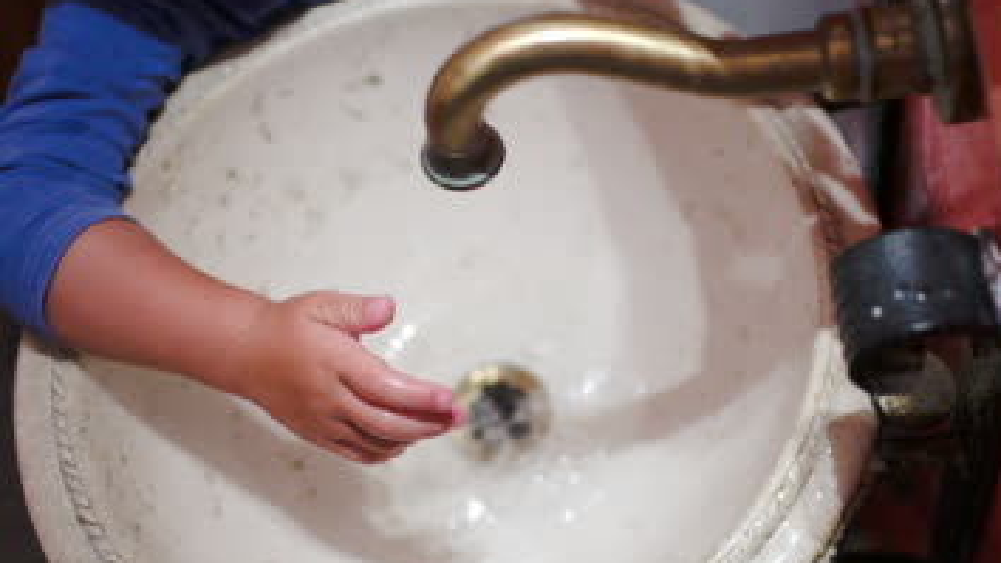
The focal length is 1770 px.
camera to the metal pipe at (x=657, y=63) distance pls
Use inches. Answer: 26.6 in
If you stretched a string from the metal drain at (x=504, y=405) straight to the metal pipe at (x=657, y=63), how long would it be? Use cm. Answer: 34.2 cm
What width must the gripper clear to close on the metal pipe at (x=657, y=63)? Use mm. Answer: 22 mm
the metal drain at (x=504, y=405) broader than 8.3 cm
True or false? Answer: False
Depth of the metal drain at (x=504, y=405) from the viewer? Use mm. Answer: 972 mm
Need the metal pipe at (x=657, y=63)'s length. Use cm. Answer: 18.5 cm
